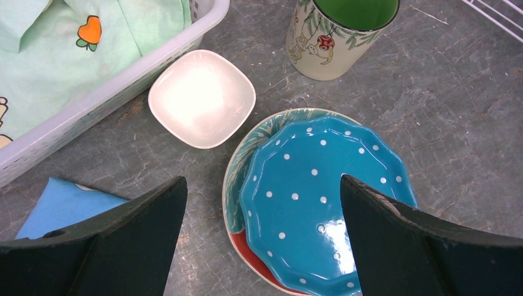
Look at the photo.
> For the blue cloth at 70,203 and the blue plate at 322,148, which is farther from the gripper's fingertips?
A) the blue cloth
B) the blue plate
A
> Horizontal direction for moving the small white square bowl at 202,94 to the blue plate at 322,148? (left/right)
A) left
B) right
B
> Which is it in the photo: is the blue cloth at 70,203 up or down from the small white square bowl at 202,94?
A) up
B) down
B
